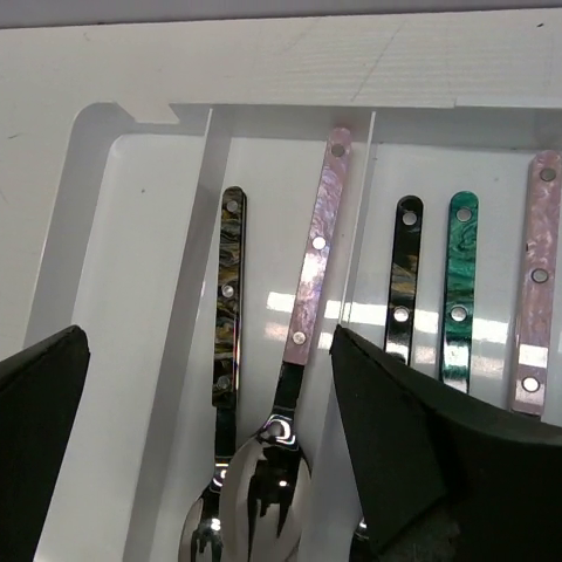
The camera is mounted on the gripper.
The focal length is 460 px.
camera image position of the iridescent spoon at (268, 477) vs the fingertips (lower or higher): Lower.
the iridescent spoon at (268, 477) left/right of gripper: Right.
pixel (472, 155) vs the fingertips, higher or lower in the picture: Higher.
